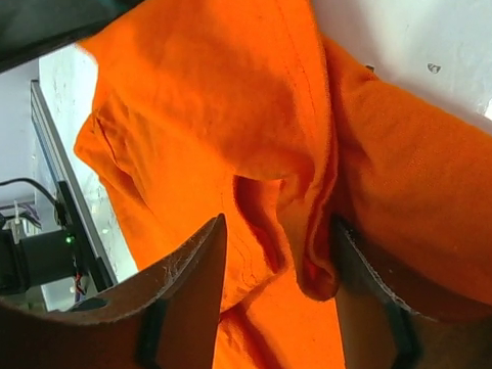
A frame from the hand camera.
Q1. Is the gripper more to the left than the orange t-shirt @ (223, 79) is? Write 1 for yes and 0 for no.
A1. 0

Q2. What is the depth gap between the gripper fingertips and the orange t-shirt @ (223, 79), along the approach direction only, in centimeters?
A2. 3.7cm

